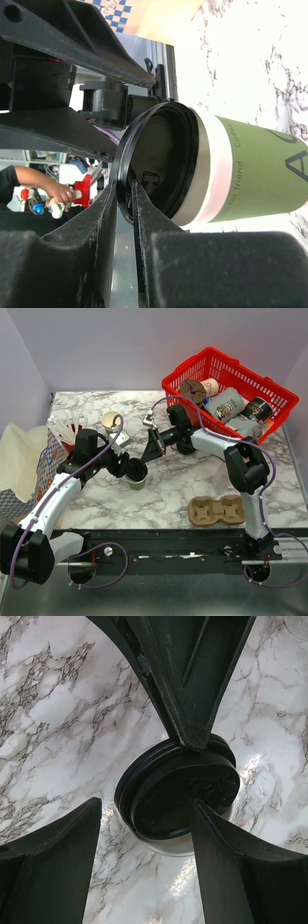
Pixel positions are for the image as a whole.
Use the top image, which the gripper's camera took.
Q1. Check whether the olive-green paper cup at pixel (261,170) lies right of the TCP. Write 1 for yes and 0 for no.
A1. 1

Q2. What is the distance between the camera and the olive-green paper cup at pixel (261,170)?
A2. 15.5 cm

